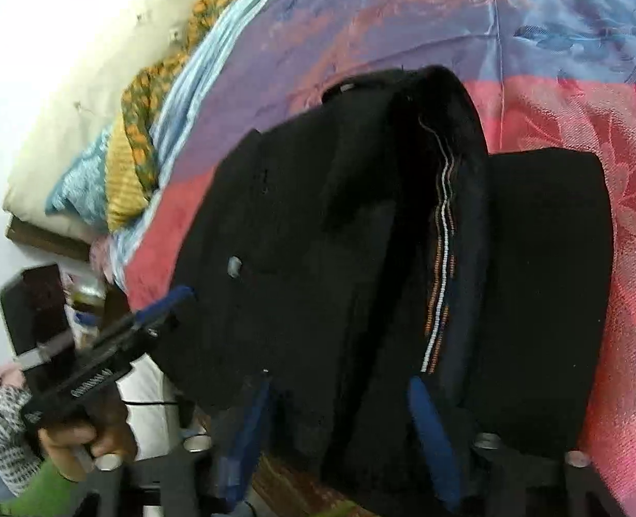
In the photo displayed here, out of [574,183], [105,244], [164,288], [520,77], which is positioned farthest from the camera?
[105,244]

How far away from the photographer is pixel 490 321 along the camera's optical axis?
0.11 m

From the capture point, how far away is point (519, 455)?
0.181 feet

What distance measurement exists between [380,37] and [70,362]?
1.286 feet

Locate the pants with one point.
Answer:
[335, 233]

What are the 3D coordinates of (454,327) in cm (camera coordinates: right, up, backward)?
(5.2, -2.5, -11.2)

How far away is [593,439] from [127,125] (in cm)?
97.8

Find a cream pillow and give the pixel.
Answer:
(75, 113)

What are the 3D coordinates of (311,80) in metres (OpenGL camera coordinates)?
(-0.011, 0.205, -0.327)

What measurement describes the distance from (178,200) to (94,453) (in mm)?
424

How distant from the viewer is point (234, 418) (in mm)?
80

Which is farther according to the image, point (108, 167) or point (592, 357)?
point (108, 167)

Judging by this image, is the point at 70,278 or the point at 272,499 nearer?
the point at 272,499

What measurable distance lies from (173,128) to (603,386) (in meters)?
0.90

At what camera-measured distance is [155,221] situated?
0.58 m

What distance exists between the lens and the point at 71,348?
7.17 inches

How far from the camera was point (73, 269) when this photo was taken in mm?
992

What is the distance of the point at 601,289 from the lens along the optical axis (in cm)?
8.7

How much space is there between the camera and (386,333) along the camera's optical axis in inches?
5.30
